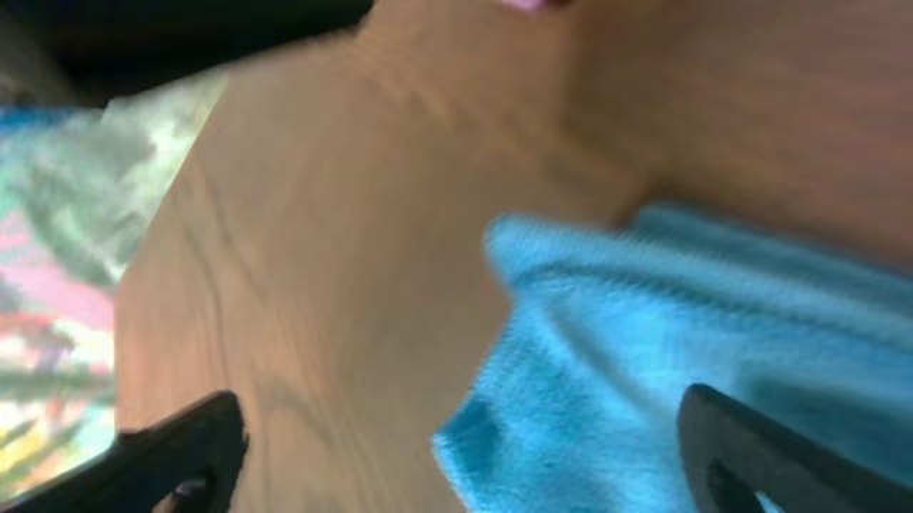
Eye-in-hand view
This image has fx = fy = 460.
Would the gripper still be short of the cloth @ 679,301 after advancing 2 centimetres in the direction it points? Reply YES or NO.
YES.
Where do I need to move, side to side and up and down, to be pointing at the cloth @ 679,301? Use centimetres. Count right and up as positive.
(6.2, 0.7)
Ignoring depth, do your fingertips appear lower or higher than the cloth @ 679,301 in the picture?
Lower.
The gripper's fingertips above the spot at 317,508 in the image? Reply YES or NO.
YES.
